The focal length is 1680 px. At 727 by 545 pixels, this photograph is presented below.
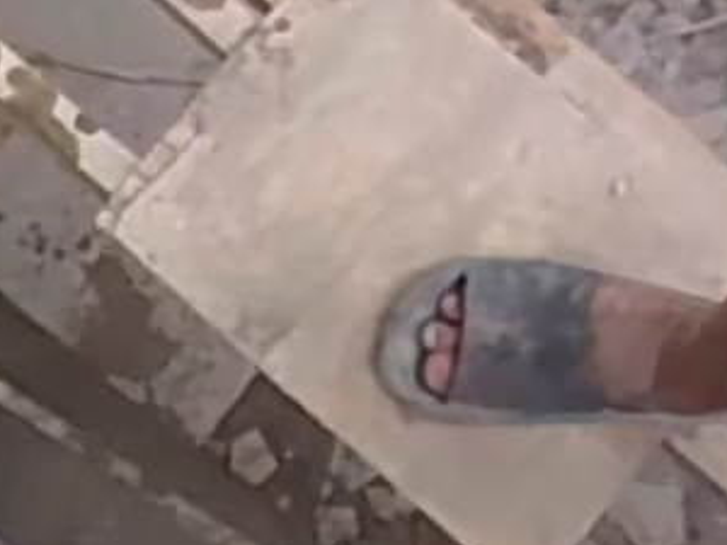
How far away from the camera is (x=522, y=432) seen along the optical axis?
4.212 ft

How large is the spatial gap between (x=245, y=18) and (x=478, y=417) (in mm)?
366

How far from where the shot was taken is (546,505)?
50.43 inches

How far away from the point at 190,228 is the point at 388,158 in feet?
0.539

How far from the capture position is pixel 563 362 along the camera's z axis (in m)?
1.268

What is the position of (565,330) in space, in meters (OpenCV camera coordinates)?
(0.148, 0.042, 1.261)

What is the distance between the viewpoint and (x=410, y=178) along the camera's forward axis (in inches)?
51.71

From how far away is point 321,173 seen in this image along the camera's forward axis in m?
1.306

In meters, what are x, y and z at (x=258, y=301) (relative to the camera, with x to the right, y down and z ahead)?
(-0.081, 0.022, 1.286)

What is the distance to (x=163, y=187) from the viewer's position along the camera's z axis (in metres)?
1.290

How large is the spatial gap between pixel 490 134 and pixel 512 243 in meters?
0.088

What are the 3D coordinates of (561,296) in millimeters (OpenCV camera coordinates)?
(145, 17, 1260)

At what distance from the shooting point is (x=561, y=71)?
134.9cm

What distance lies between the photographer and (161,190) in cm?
129.0

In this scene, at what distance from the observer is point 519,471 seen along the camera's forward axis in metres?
1.285

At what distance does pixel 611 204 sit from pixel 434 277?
15.8 centimetres

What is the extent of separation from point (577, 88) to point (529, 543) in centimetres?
35.8
